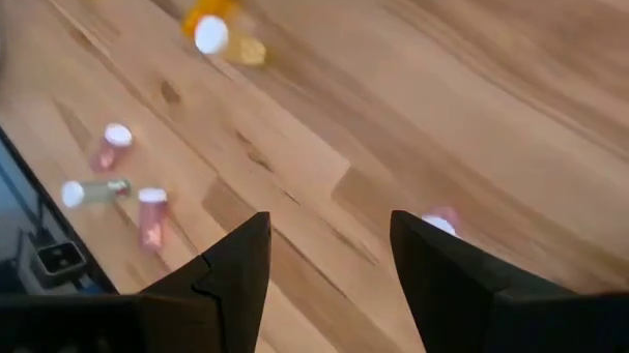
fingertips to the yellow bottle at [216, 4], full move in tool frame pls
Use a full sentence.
The displacement from the fingertips to the yellow bottle at [216, 4] in the end-effector frame is 9.0 cm to the left, 8.7 cm up and 23.5 cm forward.
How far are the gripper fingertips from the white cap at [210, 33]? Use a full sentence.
The white cap at [210, 33] is located 18.9 cm from the end effector's fingertips.
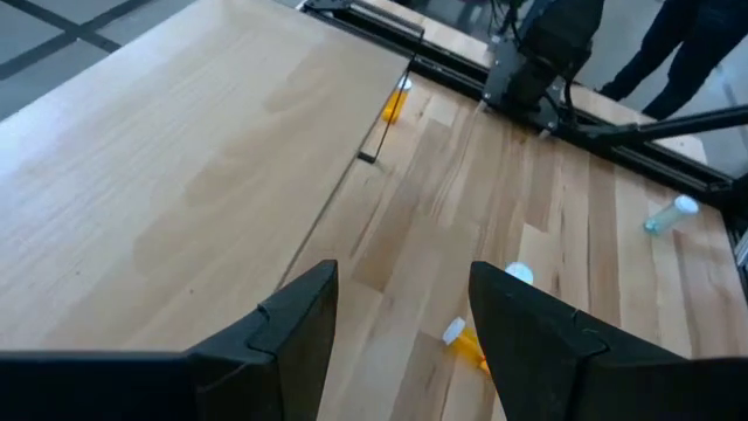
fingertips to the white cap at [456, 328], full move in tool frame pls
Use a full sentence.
The displacement from the fingertips to the white cap at [456, 328] in the end-effector frame is 6.6 cm to the right, 17.2 cm down and 20.7 cm forward.
